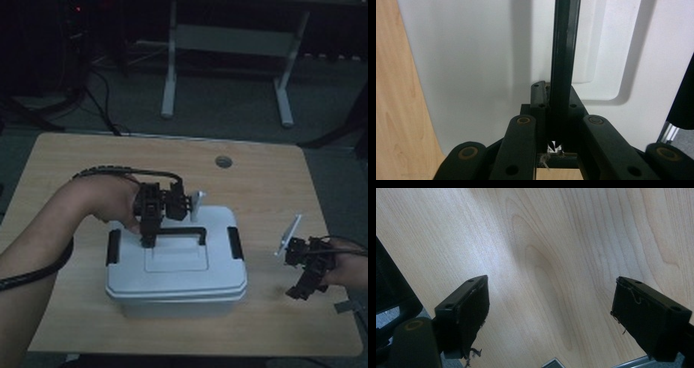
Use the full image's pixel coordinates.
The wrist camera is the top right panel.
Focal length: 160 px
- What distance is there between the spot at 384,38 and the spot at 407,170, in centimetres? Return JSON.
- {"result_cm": 28.0}
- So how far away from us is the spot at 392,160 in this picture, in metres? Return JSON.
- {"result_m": 0.340}
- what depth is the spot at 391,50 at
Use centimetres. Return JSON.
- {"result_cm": 25.3}
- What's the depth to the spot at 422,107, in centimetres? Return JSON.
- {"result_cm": 29.4}
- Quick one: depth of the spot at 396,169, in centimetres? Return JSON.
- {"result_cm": 34.9}
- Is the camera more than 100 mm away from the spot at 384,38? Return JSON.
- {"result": true}
